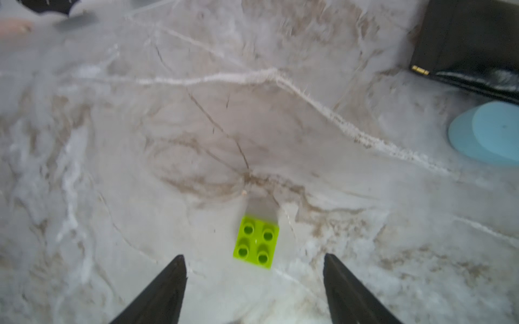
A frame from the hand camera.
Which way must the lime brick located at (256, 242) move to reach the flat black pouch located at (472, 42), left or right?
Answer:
right
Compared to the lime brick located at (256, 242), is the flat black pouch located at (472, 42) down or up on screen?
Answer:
up
